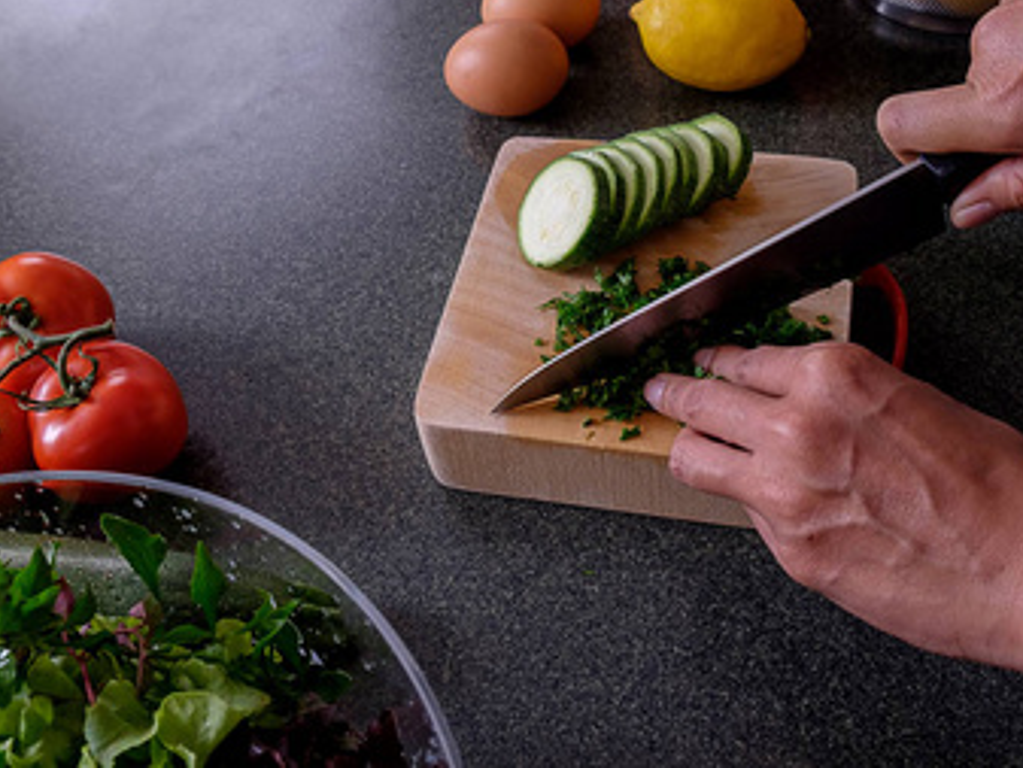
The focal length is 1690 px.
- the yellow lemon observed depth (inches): 33.0
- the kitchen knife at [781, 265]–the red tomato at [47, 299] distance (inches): 12.6
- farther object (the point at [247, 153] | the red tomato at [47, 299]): point at [247, 153]
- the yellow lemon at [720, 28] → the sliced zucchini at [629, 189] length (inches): 5.1
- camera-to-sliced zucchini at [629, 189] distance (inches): 29.6
